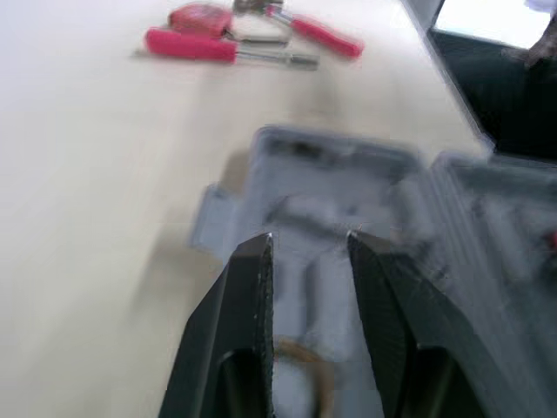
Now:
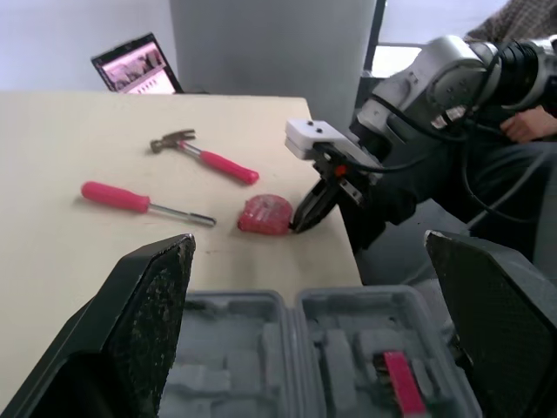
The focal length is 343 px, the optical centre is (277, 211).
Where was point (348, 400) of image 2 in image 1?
[518, 274]
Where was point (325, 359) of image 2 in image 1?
[484, 228]
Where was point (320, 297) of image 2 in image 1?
[463, 166]
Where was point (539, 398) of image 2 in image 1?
on the gripper
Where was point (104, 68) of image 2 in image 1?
out of view
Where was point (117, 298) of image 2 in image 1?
on the gripper
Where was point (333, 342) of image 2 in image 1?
[489, 212]
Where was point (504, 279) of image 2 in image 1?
on the gripper
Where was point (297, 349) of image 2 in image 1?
[446, 210]
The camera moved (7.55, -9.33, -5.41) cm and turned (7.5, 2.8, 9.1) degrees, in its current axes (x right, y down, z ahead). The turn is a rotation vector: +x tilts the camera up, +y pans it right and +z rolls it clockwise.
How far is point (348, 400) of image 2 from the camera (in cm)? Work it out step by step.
Same point in image 1: (518, 274)
Lens distortion: small
Corrected for the turn = (518, 274) rotated by (-7.5, -2.8, -9.1) degrees = (510, 281)
Disparity in x = 510 - 348 = 162 px
Pixels from centre = 510 - 277 = 233 px
Depth = (focal length × move right - pixels from centre × move ahead) / disparity = (343 × 7.55 - 233 × (-5.41)) / 162 = (2589.65 - (-1260.53)) / 162 = 3850.18 / 162 = 23.8 cm
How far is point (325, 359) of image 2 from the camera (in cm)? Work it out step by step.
Same point in image 1: (484, 228)
Lens distortion: small
Corrected for the turn = (484, 228) rotated by (-7.5, -2.8, -9.1) degrees = (467, 241)
Disparity in x = 467 - 325 = 142 px
Pixels from centre = 467 - 277 = 190 px
Depth = (focal length × move right - pixels from centre × move ahead) / disparity = (343 × 7.55 - 190 × (-5.41)) / 142 = (2589.65 - (-1027.9)) / 142 = 3617.55 / 142 = 25.5 cm
